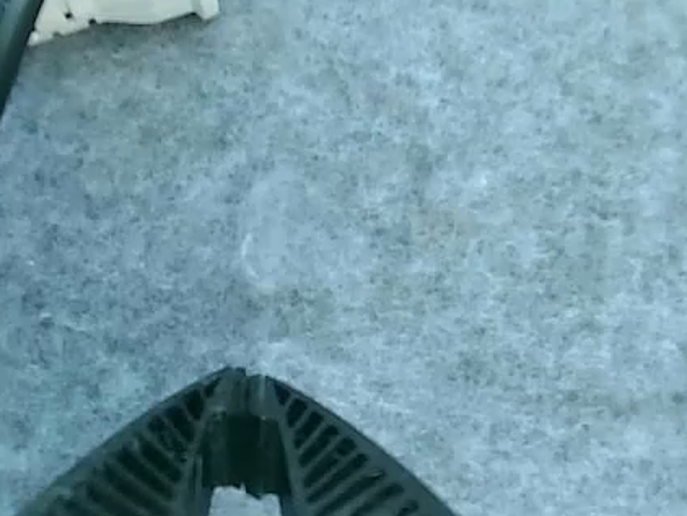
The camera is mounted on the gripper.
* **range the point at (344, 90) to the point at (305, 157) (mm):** 16
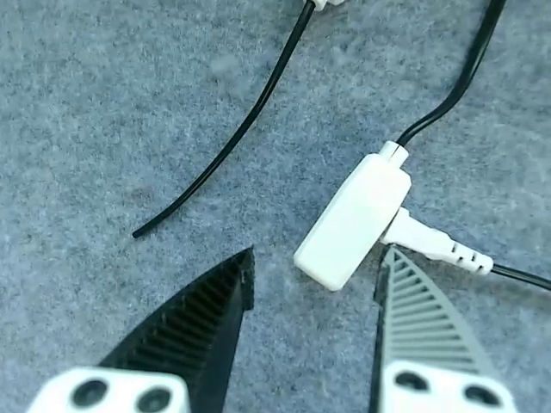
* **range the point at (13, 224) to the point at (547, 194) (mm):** 280
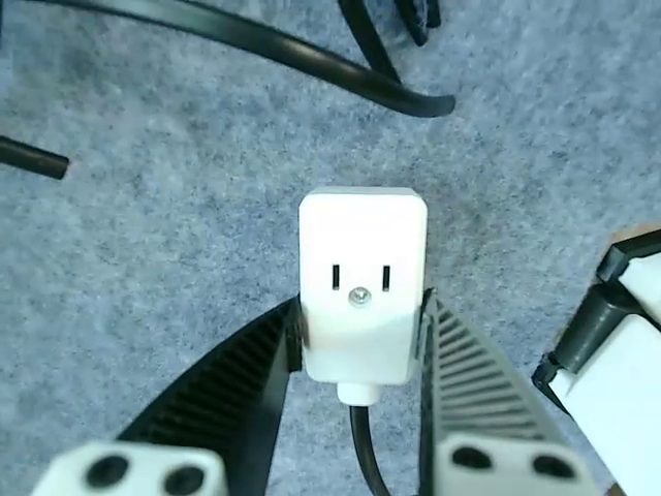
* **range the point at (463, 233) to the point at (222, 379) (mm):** 98
